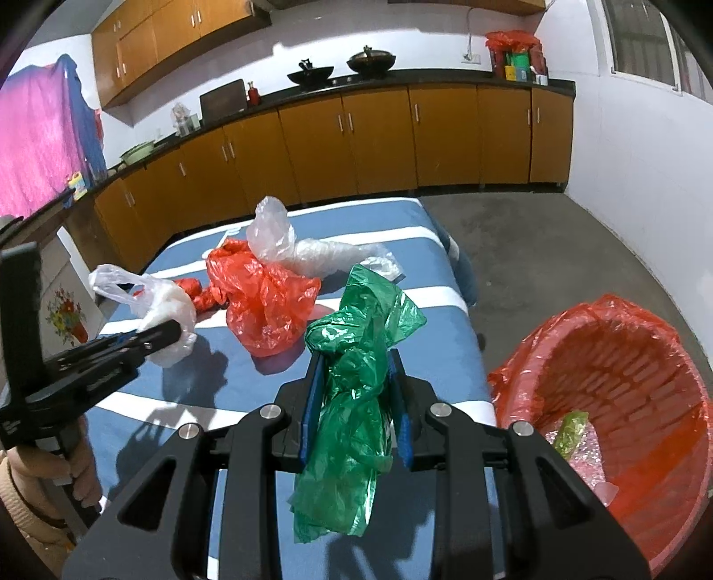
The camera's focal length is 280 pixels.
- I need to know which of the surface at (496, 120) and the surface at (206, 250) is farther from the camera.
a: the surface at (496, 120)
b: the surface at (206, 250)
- a
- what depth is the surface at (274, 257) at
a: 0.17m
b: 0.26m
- b
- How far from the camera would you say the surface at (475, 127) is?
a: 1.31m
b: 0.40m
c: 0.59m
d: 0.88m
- a
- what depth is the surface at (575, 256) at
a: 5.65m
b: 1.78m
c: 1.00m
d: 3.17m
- c
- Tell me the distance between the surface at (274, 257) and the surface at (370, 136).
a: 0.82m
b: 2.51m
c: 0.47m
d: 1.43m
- d
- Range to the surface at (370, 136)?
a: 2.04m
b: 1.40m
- b
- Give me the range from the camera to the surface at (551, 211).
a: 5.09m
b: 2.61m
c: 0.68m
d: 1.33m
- d
